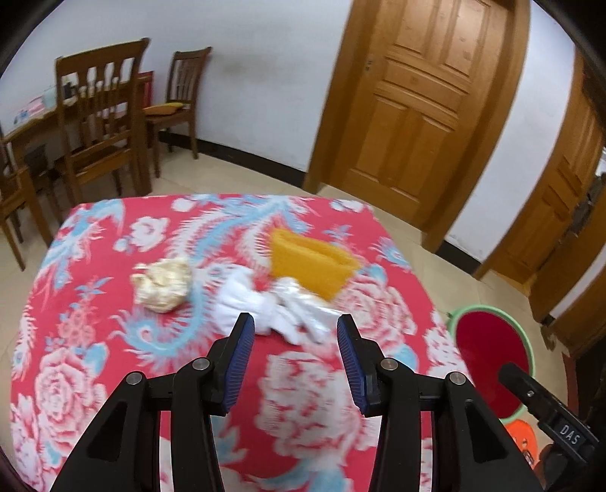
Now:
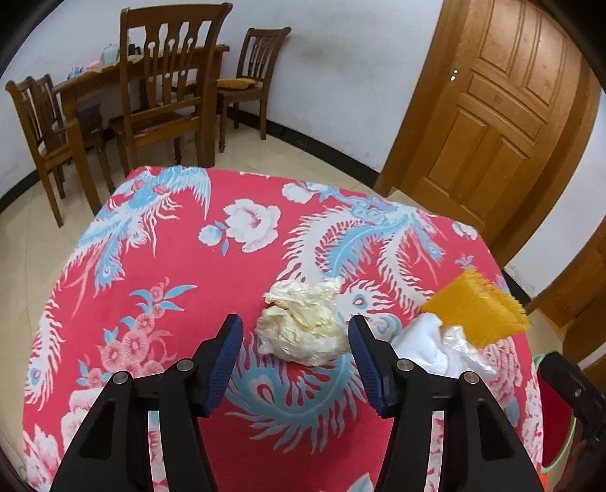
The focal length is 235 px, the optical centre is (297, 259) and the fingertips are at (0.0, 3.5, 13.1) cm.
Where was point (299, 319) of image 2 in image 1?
[153, 279]
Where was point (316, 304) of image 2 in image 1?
[164, 270]
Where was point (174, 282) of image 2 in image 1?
[100, 277]
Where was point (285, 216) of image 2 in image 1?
[171, 223]
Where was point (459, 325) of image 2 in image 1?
[288, 276]
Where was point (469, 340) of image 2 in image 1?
[307, 289]
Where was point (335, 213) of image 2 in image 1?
[209, 214]
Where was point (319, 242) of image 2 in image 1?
[191, 237]
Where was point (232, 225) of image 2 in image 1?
[135, 236]
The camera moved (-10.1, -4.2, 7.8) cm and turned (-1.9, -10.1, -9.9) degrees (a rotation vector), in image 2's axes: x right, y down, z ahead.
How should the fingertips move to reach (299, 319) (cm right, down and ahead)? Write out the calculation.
In image 1: (153, 279)
Lens distortion: too large to triangulate
Depth ≈ 12.9 cm
Right of the camera = (x - centre x) × depth / focal length = (299 - 297) × 12.9 / 235 = 0.1 cm
Down from the camera = (y - centre y) × depth / focal length = (319 - 259) × 12.9 / 235 = 3.3 cm
From the fingertips = (right, down, depth) - fingertips = (0.1, 3.3, 12.9) - (0.0, 3.5, 13.1) = (0.1, -0.2, -0.2) cm
If I closed now, would that point be between the fingertips? yes
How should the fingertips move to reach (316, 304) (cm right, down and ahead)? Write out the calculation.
In image 1: (164, 270)
Lens distortion: too large to triangulate
Depth ≈ 14.1 cm
Right of the camera = (x - centre x) × depth / focal length = (316 - 297) × 14.1 / 235 = 1.1 cm
Down from the camera = (y - centre y) × depth / focal length = (304 - 259) × 14.1 / 235 = 2.7 cm
From the fingertips = (right, down, depth) - fingertips = (1.1, 2.7, 14.1) - (0.0, 3.5, 13.1) = (1.1, -0.8, 1.0) cm
If I closed now, would that point be between the fingertips? maybe
